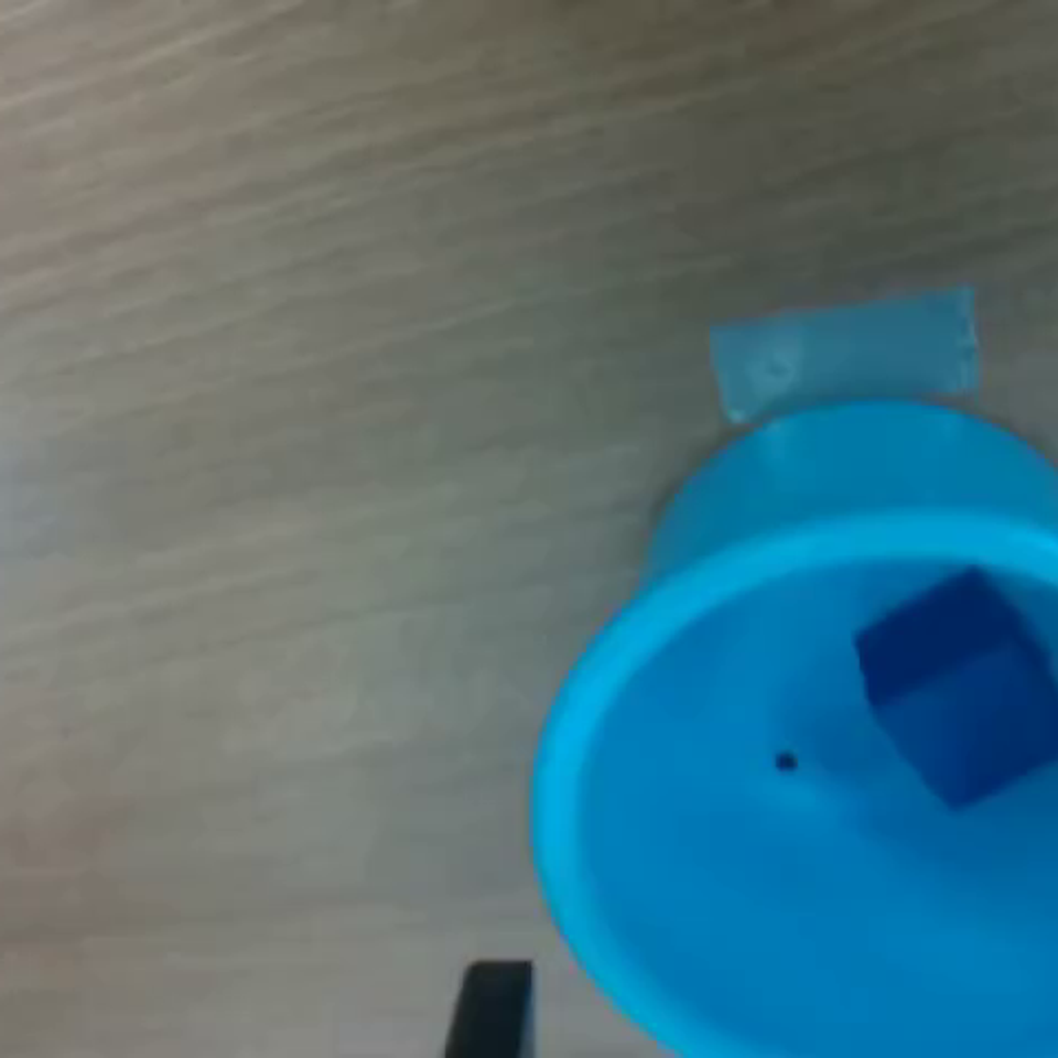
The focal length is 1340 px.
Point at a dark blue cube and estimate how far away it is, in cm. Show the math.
Location: (968, 686)
Opposite edges: (911, 602), (1015, 778)
Size in the image = sqrt((1015 - 911)**2 + (778 - 602)**2) = 204 px
True size ~ 3.5 cm
Depth = focal length * true size / size in the image = 1340 * 3.5 / 204 = 23.0 cm
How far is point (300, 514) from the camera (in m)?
0.25
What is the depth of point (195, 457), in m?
0.25
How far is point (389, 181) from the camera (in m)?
0.23
